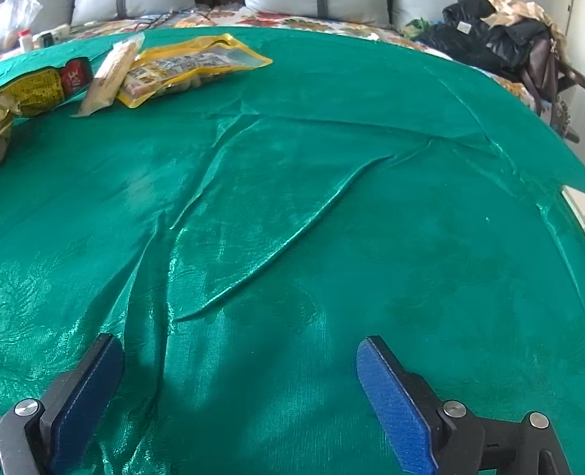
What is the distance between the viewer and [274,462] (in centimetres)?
8.9

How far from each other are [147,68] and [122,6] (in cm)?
113.5

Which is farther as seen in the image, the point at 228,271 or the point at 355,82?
the point at 355,82

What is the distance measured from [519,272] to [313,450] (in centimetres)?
15.0

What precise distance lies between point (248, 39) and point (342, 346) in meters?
0.46

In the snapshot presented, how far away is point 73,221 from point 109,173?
0.04 m

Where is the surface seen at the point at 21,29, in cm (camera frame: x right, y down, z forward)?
(-109.6, -93.5, 84.8)

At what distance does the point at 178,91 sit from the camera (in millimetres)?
259

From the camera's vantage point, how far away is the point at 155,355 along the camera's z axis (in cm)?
10.8

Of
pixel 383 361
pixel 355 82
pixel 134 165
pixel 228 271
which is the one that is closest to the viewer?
pixel 383 361

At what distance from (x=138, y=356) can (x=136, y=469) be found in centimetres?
4.2

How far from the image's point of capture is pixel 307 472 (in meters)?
0.09

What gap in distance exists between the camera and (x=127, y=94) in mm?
232

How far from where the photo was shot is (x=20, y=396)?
3.27 inches

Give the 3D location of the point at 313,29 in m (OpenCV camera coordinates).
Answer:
(0.088, -0.619, 0.857)

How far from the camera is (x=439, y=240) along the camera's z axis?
168mm

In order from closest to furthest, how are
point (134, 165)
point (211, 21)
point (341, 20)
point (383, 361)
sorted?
1. point (383, 361)
2. point (134, 165)
3. point (211, 21)
4. point (341, 20)

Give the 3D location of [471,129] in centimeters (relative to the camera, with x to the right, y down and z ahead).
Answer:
(18.0, -10.5, 28.4)

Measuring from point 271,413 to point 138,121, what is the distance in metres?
0.22

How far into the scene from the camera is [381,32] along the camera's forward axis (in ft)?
3.18

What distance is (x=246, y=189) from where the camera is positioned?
0.581ft

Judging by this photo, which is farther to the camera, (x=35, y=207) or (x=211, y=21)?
(x=211, y=21)

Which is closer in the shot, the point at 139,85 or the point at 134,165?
the point at 134,165
